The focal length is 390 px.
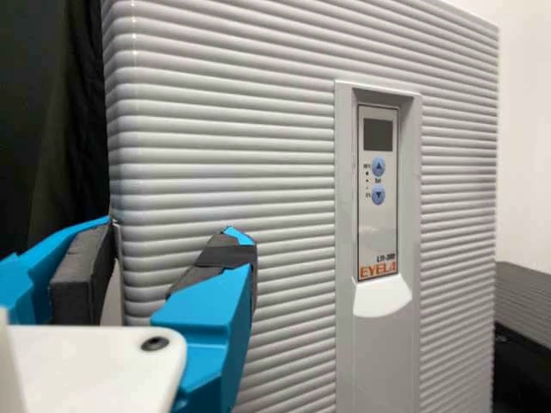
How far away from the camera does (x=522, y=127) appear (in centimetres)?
54.8

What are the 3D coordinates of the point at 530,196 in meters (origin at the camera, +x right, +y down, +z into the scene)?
(0.367, -0.010, 0.555)

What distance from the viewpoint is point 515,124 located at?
547 mm

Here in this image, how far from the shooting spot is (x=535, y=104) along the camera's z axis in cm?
54.9

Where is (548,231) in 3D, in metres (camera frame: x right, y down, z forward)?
(0.398, 0.041, 0.560)

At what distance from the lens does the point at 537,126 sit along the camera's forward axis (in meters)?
0.550

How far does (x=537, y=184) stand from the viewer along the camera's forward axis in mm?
554

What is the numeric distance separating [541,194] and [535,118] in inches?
4.24

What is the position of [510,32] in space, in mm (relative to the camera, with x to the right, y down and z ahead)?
(328, -237, 537)

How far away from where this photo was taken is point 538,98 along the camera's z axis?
54.9 cm

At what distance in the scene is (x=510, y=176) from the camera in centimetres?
54.8

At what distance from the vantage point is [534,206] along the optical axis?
0.556m

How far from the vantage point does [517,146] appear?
1.800ft
